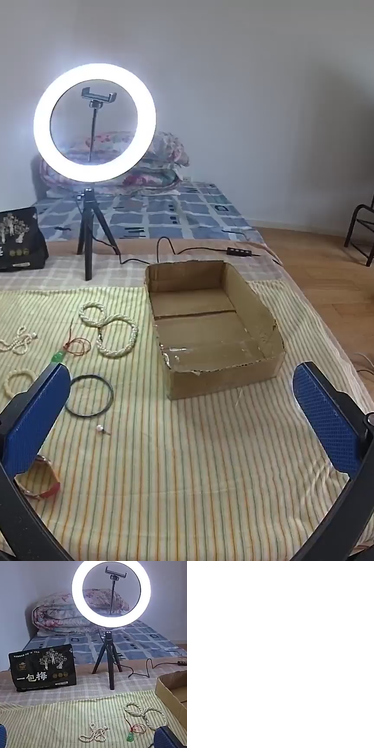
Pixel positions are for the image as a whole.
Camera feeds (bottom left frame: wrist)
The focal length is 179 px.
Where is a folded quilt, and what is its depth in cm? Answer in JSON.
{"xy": [60, 614], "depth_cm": 126.6}
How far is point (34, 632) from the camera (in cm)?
149.0
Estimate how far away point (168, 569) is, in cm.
149.0
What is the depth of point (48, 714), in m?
0.519
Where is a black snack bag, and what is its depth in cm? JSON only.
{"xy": [42, 672], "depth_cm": 63.2}
